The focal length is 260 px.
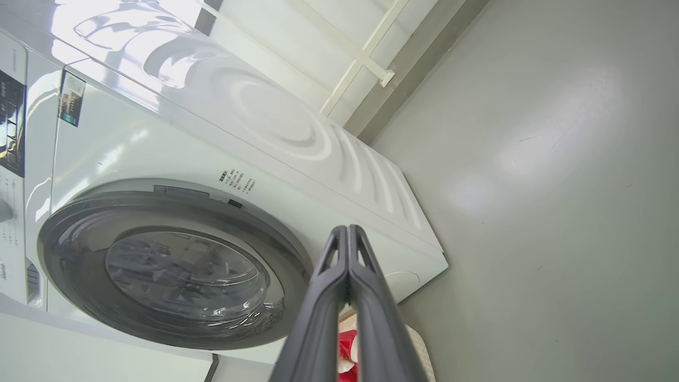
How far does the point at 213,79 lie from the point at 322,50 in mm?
758

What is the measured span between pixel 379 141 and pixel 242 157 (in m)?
0.867

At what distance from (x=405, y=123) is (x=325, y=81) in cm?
42.7

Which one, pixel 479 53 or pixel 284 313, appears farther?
pixel 479 53

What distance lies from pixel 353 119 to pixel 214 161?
0.974 m

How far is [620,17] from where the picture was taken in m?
0.477

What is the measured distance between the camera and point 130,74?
35.0cm

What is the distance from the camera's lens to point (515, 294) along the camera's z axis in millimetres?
436

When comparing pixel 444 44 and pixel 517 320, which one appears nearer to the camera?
pixel 517 320

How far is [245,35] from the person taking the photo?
106.4cm

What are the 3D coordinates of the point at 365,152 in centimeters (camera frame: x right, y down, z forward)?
(7.8, -10.4, 74.3)

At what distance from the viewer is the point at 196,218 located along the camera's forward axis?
0.371 metres

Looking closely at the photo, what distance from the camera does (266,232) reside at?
397mm

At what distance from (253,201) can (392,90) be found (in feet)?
2.930

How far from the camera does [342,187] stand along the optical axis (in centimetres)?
49.5

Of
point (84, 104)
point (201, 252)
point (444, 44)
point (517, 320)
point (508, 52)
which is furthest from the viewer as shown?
point (444, 44)

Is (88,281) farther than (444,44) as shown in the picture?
No

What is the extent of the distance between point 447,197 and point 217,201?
54.7 cm

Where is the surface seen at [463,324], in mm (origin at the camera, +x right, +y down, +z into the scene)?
(240, 260, 490)

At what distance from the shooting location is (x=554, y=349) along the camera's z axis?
0.359m

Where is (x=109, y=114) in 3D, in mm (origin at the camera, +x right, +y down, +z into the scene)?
(-286, -93, 317)

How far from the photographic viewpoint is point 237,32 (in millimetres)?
1063

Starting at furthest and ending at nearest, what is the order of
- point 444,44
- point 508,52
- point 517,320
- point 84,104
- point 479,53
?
point 444,44 → point 479,53 → point 508,52 → point 517,320 → point 84,104
